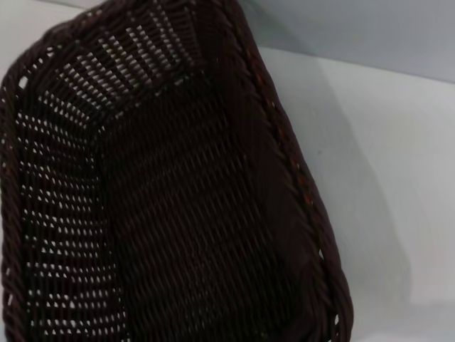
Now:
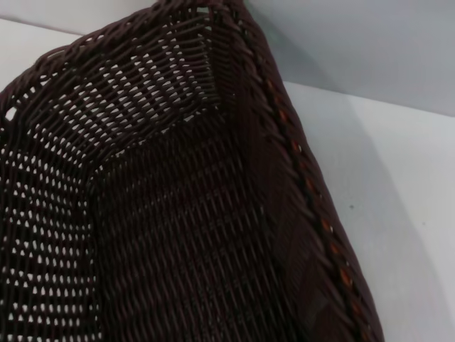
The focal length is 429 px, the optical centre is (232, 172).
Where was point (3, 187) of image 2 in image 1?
[24, 146]
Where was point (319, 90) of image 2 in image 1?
[292, 53]
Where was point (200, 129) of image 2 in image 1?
[189, 91]
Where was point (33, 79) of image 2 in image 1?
[41, 51]
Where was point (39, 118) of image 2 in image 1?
[48, 86]
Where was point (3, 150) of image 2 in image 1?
[19, 114]
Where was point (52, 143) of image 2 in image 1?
[60, 107]
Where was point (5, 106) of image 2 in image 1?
[18, 76]
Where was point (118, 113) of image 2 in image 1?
[116, 79]
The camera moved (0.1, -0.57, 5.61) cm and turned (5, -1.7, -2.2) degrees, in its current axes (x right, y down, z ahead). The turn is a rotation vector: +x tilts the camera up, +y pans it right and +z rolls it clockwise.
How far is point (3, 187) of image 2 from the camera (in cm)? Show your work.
Match in image 1: (24, 146)
Lens distortion: small
Corrected for the turn = (24, 146) rotated by (-5, 1.7, 2.2) degrees = (40, 176)
Shift in x = 40 − 3 = 37 px
Pixels from centre = 40 − 232 = -192 px
Depth = (focal length × move right − pixels from centre × move ahead) ÷ shift = (429 × 0.1 − (-192) × 5.61) ÷ 37 = (42.9 − (-1077.12)) ÷ 37 = 1120.02 ÷ 37 = 30.3 cm
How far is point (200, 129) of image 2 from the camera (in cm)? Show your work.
Match in image 1: (189, 91)
Lens distortion: small
Corrected for the turn = (189, 91) rotated by (-5, 1.7, 2.2) degrees = (205, 128)
Shift in x = 205 − 200 = 5 px, too small to triangulate
Depth ≈ 36.0 cm
